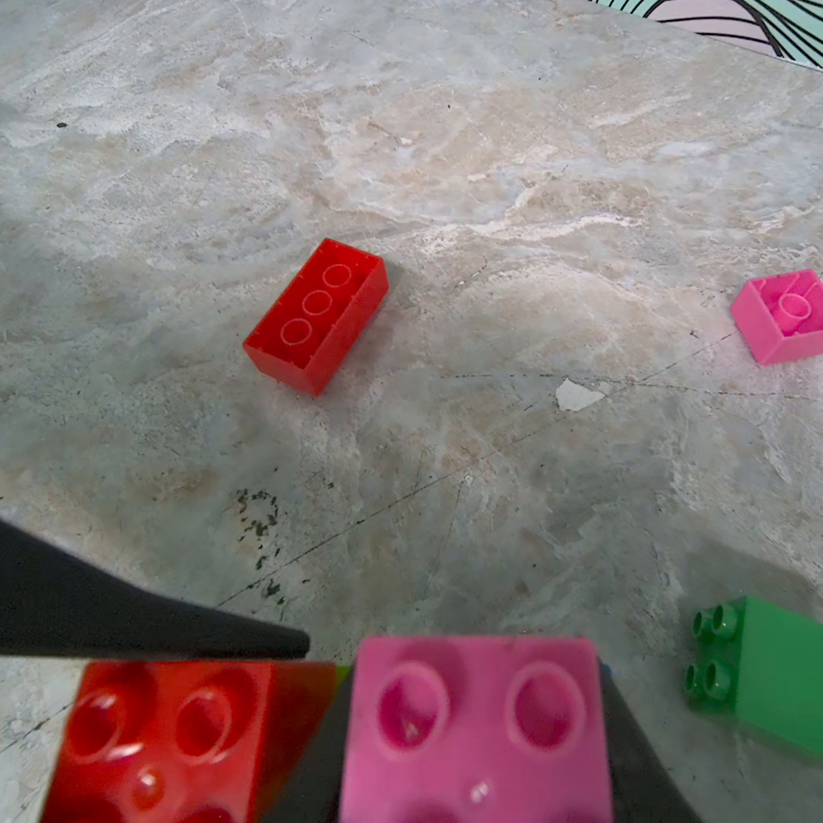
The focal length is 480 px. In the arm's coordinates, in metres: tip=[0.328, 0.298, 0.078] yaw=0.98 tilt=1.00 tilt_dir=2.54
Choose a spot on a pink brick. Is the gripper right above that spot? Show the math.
Pink brick: at (476, 730)
Where the gripper would land: (468, 663)
Offset right in the picture ≈ 0.000 m
Offset up in the picture ≈ -0.009 m
Picture right, in the arm's axes = (cos(yaw), sin(yaw)) = (cos(0.98), sin(0.98)) = (0.557, 0.830)
Picture up, in the arm's axes = (-sin(yaw), cos(yaw)) = (-0.830, 0.557)
Move = offset right · picture right + offset up · picture up = 0.000 · (0.557, 0.830) + (-0.009) · (-0.830, 0.557) = (0.007, -0.005) m
Goal = tip + move = (0.328, 0.298) + (0.007, -0.005) = (0.335, 0.293) m
Distance to move = √(0.007² + (-0.005)²) = 0.009 m
Lined up (within 0.02 m)? 0.009 < 0.02, so yes
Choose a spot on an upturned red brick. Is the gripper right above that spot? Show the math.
Upturned red brick: at (316, 316)
Where the gripper would land: (468, 663)
Offset right in the picture ≈ -0.065 m
Offset up in the picture ≈ 0.124 m
Picture right, in the arm's axes = (cos(yaw), sin(yaw)) = (cos(0.98), sin(0.98)) = (0.557, 0.830)
Picture up, in the arm's axes = (-sin(yaw), cos(yaw)) = (-0.830, 0.557)
Move = offset right · picture right + offset up · picture up = -0.065 · (0.557, 0.830) + 0.124 · (-0.830, 0.557) = (-0.139, 0.015) m
Goal = tip + move = (0.328, 0.298) + (-0.139, 0.015) = (0.189, 0.313) m
Distance to move = √((-0.139)² + 0.015²) = 0.140 m
Lined up (within 0.02 m)? 0.140 ≥ 0.02, so no
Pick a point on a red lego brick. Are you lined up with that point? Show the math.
Red lego brick: at (182, 737)
Where the gripper would land: (468, 663)
Offset right in the picture ≈ -0.042 m
Offset up in the picture ≈ -0.010 m
Picture right, in the arm's axes = (cos(yaw), sin(yaw)) = (cos(0.98), sin(0.98)) = (0.557, 0.830)
Picture up, in the arm's axes = (-sin(yaw), cos(yaw)) = (-0.830, 0.557)
Move = offset right · picture right + offset up · picture up = -0.042 · (0.557, 0.830) + (-0.010) · (-0.830, 0.557) = (-0.015, -0.040) m
Goal = tip + move = (0.328, 0.298) + (-0.015, -0.040) = (0.313, 0.258) m
Distance to move = √((-0.015)² + (-0.040)²) = 0.043 m
Lined up (within 0.02 m)? 0.043 ≥ 0.02, so no
